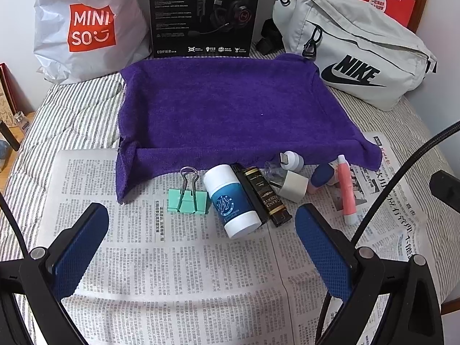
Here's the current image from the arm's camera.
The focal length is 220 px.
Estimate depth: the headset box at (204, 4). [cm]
36.6
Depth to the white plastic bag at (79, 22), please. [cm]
29.2
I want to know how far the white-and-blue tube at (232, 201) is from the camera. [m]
0.214
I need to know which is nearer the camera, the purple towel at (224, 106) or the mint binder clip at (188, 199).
mint binder clip
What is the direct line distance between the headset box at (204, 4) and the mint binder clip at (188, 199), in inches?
13.6
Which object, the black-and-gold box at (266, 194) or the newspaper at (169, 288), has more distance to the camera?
black-and-gold box
